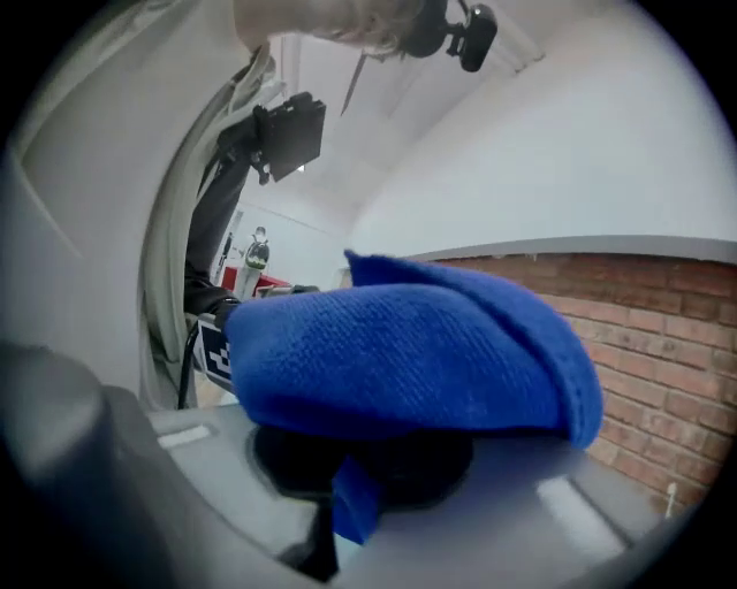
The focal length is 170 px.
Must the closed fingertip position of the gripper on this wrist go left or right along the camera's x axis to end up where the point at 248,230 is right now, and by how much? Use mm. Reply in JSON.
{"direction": "left", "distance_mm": 2663}

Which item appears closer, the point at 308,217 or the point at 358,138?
the point at 358,138

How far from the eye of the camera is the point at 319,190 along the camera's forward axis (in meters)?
3.72

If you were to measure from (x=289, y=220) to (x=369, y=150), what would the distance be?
2.31 meters

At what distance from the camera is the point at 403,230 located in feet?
4.40

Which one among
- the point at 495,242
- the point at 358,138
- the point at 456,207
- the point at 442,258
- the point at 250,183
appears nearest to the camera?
the point at 495,242

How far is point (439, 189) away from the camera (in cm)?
100.6

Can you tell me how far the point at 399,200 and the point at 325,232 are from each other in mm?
2582

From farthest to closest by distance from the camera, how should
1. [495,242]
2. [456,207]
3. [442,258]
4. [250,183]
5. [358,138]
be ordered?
[250,183], [358,138], [442,258], [456,207], [495,242]

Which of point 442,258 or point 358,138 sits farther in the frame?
point 358,138

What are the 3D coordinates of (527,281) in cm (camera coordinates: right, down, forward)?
(59.4, -5.3, 51.7)

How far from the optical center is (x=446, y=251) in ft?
2.75

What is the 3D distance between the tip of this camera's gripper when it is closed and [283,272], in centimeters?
390.8

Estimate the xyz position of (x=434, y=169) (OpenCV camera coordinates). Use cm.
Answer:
(51.0, -97.4, 113.0)

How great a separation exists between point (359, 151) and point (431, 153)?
1.62 meters

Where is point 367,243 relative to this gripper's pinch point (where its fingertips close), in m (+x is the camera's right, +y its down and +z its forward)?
(-0.002, -0.725, 2.083)

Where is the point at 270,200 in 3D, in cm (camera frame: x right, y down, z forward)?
(-225.9, -217.6, 340.4)

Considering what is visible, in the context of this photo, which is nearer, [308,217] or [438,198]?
[438,198]

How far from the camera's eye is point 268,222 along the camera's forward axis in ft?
11.26

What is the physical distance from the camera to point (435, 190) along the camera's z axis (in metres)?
1.04

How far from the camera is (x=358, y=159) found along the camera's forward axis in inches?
98.40

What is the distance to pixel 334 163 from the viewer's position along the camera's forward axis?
9.017 feet

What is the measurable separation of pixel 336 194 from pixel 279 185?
1.39 metres

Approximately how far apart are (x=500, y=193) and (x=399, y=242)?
2.812ft

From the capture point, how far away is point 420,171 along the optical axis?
1354mm

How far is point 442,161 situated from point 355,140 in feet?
6.04
